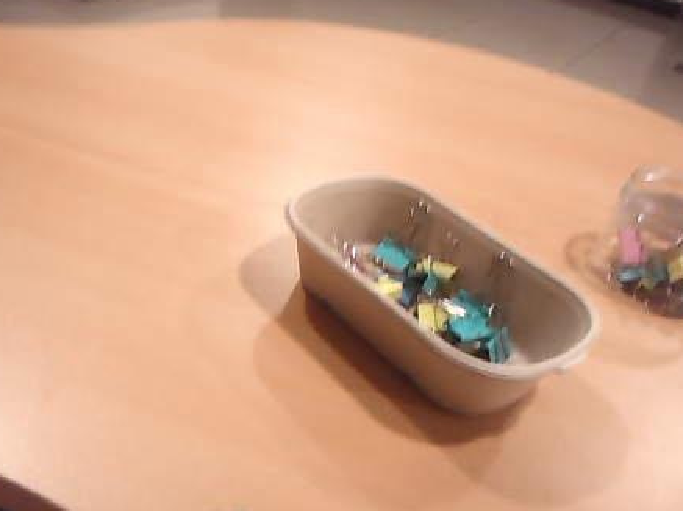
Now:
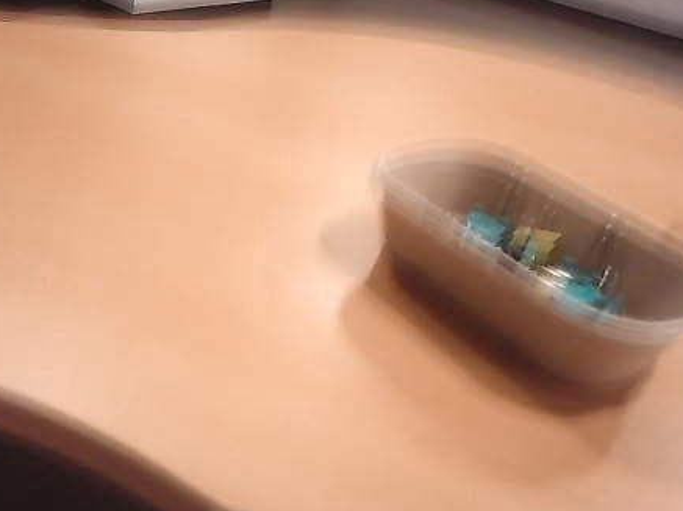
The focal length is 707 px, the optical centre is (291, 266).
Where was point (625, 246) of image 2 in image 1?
[515, 275]
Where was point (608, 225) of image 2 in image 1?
[501, 255]
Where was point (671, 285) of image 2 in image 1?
[550, 318]
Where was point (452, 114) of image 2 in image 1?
[379, 125]
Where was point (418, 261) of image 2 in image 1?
[325, 298]
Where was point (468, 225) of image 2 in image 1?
[376, 258]
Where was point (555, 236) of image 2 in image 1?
[452, 269]
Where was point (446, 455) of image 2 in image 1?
[337, 490]
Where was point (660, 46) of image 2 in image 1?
[613, 6]
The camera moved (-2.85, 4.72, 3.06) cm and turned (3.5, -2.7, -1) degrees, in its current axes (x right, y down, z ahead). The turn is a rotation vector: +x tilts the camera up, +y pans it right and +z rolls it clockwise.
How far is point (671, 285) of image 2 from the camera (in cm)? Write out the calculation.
Same point in image 1: (550, 318)
Lens distortion: small
Corrected for the turn = (550, 318) rotated by (-3.5, 2.7, 1) degrees = (589, 368)
Shift in y = 368 - 285 = 83 px
Pixels from centre = 368 - 266 = 102 px
Depth = (focal length * move down - pixels from centre * move ahead) / shift = (707 * 4.72 - 102 * 3.06) / 83 = (3337.04 - 312.12) / 83 = 3024.92 / 83 = 36.4 cm
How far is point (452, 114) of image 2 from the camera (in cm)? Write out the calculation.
Same point in image 1: (379, 125)
Lens distortion: small
Corrected for the turn = (379, 125) rotated by (-3.5, 2.7, 1) degrees = (414, 170)
Shift in y = 170 - 114 = 56 px
Pixels from centre = 170 - 266 = -96 px
Depth = (focal length * move down - pixels from centre * move ahead) / shift = (707 * 4.72 - (-96) * 3.06) / 56 = (3337.04 - (-293.76)) / 56 = 3630.8 / 56 = 64.8 cm
